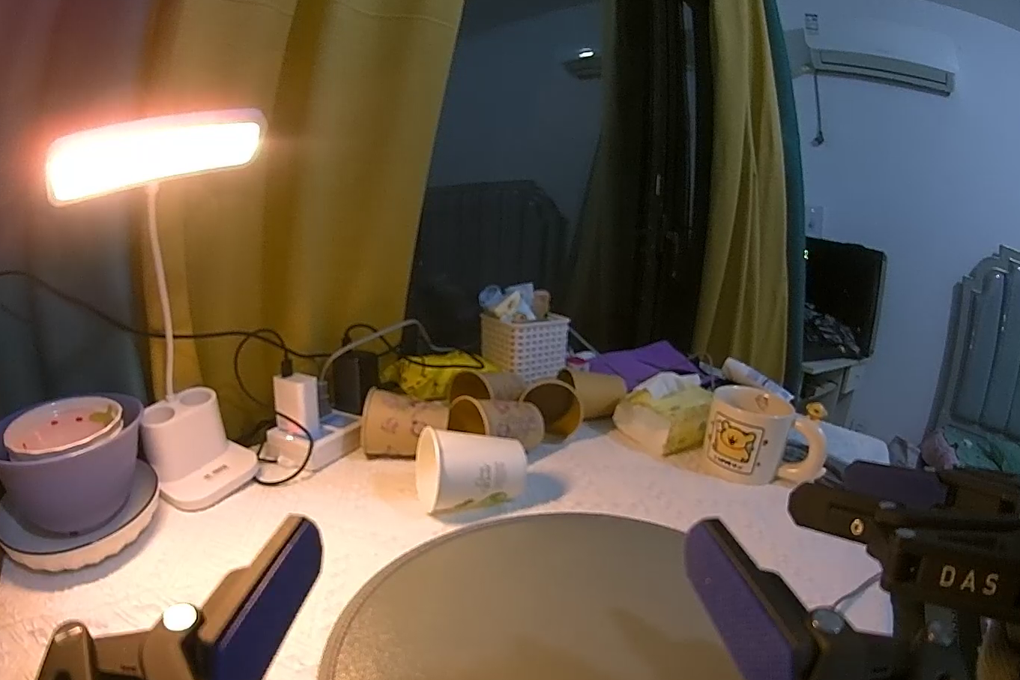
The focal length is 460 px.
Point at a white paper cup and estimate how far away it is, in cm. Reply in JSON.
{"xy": [459, 468], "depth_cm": 35.7}
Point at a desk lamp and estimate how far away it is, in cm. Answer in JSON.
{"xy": [196, 461], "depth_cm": 36.4}
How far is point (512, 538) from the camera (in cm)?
34.8
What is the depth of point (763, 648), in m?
0.068
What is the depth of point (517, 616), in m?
0.264
